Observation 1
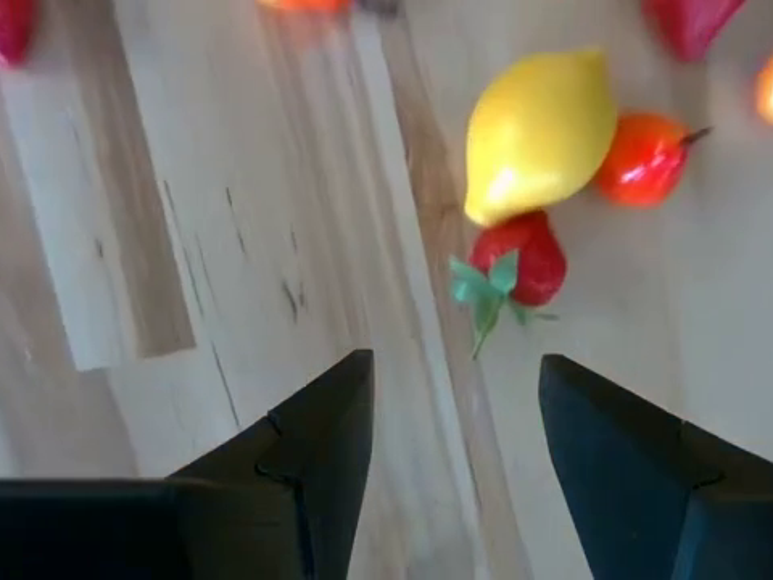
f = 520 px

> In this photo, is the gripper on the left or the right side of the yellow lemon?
Left
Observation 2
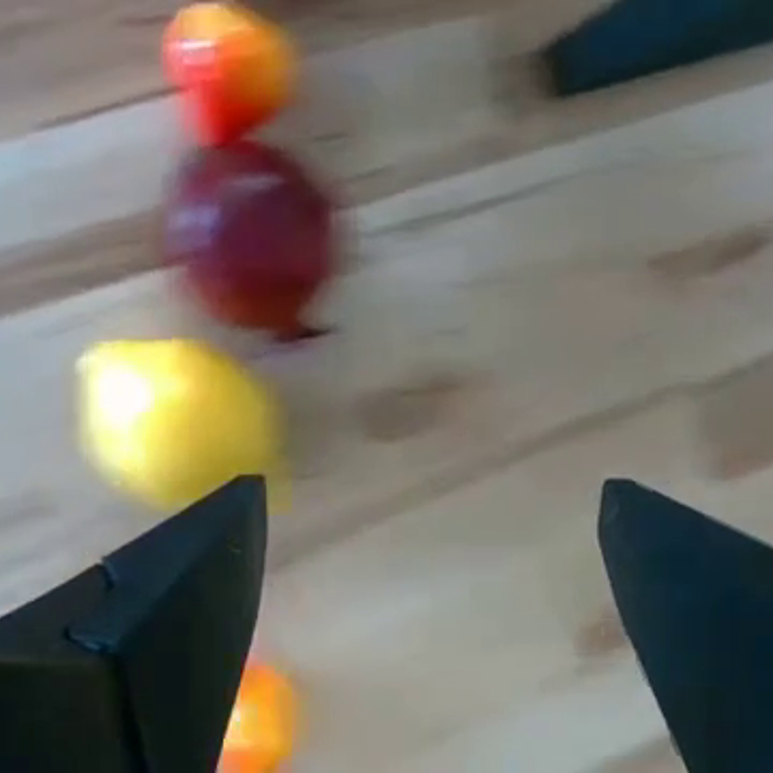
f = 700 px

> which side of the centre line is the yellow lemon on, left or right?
Left
